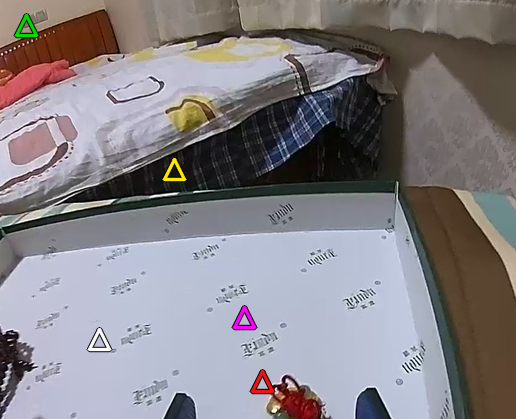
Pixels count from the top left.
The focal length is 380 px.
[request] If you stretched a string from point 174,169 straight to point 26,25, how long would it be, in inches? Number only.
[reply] 89.6
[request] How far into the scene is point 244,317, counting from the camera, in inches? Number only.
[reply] 7.7
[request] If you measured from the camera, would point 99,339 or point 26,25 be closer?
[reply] point 99,339
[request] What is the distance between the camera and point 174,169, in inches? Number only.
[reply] 26.4
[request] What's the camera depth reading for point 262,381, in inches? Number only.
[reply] 6.3
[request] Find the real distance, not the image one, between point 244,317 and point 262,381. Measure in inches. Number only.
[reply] 1.7
